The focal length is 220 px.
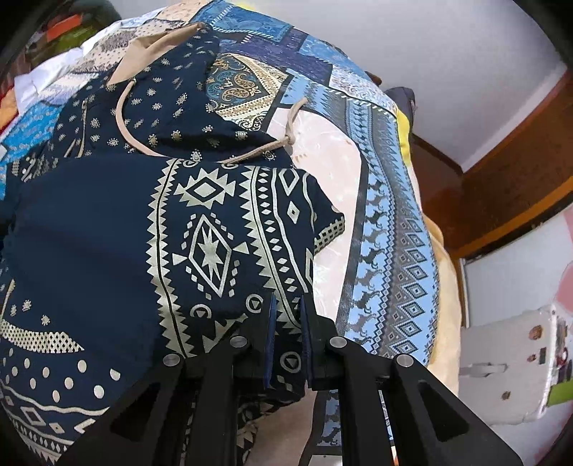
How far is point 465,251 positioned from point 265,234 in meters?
1.226

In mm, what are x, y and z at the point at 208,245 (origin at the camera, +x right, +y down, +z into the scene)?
(-43, 1, 114)

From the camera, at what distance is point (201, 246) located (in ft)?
0.369

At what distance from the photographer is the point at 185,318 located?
0.099 m

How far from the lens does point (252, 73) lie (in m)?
0.195

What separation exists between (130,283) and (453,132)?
79.86 inches

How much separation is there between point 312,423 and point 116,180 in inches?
7.91

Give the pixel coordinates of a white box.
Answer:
(512, 358)

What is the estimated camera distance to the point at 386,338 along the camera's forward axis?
13.1 centimetres

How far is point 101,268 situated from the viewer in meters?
0.095

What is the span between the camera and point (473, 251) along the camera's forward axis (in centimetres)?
84.6

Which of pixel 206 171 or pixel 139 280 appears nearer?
pixel 139 280

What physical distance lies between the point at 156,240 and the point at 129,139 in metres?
0.108

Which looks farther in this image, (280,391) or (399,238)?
(399,238)

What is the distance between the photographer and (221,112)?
178 millimetres

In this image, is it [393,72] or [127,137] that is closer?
[127,137]

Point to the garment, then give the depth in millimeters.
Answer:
[201, 251], 112 millimeters

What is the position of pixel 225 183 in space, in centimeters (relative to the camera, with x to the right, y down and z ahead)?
(-4.0, -3.7, 13.0)

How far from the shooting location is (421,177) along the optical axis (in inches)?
50.55

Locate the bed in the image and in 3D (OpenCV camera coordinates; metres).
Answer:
(394, 222), at (0.085, -0.016, 0.165)
